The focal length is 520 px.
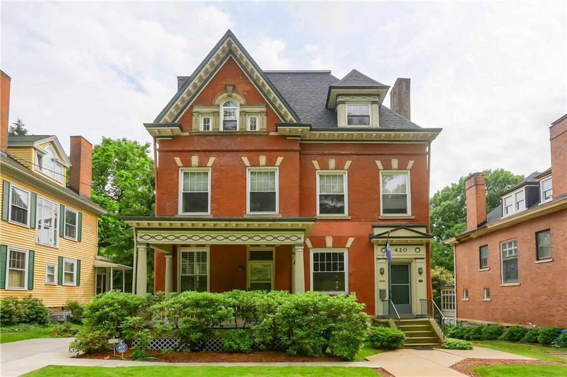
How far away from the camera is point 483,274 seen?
94.0 feet

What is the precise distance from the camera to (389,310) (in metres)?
20.1

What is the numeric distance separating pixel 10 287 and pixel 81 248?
846 centimetres

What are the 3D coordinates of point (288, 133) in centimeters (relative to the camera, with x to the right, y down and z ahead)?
(18, -216, 2033)

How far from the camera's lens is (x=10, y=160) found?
23547mm

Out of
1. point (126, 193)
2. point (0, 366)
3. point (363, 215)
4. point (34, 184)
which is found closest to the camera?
point (0, 366)

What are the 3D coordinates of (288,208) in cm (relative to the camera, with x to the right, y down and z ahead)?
(20, 78, 2012)

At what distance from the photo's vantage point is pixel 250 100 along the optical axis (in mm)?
20703

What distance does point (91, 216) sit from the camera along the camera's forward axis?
3375 centimetres

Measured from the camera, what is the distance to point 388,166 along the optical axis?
2111 cm

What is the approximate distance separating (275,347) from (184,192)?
781 centimetres

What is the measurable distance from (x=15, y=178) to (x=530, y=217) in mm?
23239

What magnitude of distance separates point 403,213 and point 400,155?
7.80ft

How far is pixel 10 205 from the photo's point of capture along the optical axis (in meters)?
23.3

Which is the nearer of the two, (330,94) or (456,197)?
(330,94)

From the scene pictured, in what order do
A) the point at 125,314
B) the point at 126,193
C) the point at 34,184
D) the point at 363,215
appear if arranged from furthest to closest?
the point at 126,193 > the point at 34,184 > the point at 363,215 > the point at 125,314

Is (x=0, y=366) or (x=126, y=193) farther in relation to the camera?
(x=126, y=193)

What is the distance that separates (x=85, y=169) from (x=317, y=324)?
80.7ft

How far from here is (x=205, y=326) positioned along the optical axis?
14953 mm

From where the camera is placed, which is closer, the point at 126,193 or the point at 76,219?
the point at 76,219

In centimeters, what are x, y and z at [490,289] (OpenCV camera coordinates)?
(1096, 534, 2744)

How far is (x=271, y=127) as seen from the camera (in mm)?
20578

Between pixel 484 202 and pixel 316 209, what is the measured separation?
1412 cm
